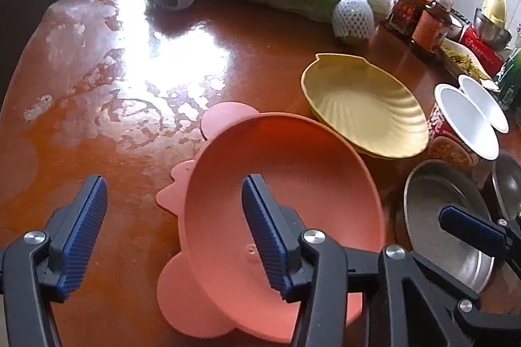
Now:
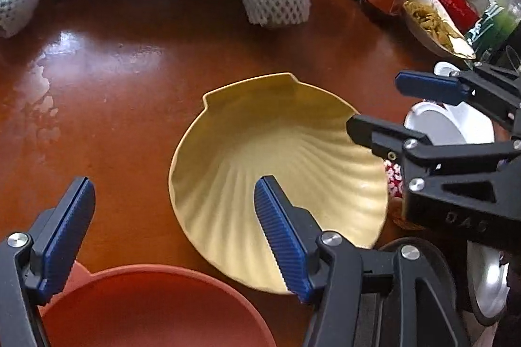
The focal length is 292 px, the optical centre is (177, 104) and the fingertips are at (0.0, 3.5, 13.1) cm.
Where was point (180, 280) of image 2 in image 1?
[316, 131]
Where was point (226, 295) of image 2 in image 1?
[343, 146]
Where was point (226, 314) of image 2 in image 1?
[342, 164]
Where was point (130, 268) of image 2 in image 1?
[287, 115]
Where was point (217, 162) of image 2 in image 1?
[322, 95]
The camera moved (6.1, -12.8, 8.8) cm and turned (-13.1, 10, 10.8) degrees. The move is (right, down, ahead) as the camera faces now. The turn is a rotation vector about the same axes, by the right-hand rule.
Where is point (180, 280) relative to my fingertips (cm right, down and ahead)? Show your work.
Match in image 1: (316, 131)
Lens distortion: too large to triangulate
Estimated depth ≈ 12.3 cm
Right of the camera ≈ 0.1 cm
Down from the camera ≈ 8.5 cm
From the fingertips = (right, down, depth) - fingertips = (0.1, 8.5, 12.3) - (0.0, 3.5, 13.1) = (0.1, 5.0, -0.8) cm
Between the fingers? no
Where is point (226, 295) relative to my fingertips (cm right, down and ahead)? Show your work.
Match in image 1: (343, 146)
Lens distortion: too large to triangulate
Estimated depth ≈ 11.9 cm
Right of the camera ≈ 2.4 cm
Down from the camera ≈ 9.3 cm
From the fingertips = (right, down, depth) - fingertips = (2.4, 9.3, 11.9) - (0.0, 3.5, 13.1) = (2.4, 5.8, -1.2) cm
Between the fingers? no
